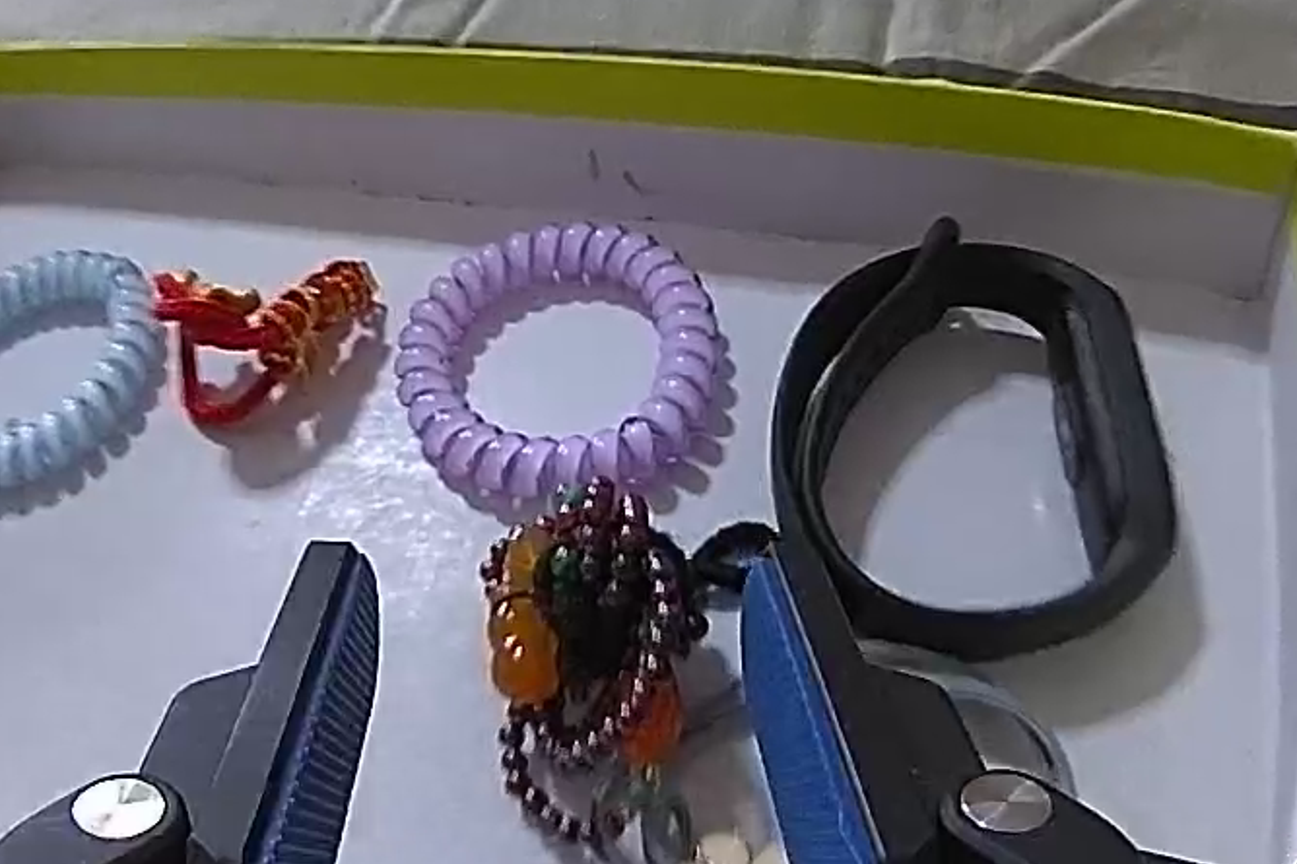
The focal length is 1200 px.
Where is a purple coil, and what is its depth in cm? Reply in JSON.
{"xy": [488, 463], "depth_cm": 17.6}
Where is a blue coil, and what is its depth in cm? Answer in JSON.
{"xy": [14, 303], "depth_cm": 22.1}
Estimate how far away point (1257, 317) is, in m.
0.171
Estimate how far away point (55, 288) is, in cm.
22.0
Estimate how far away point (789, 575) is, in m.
0.112
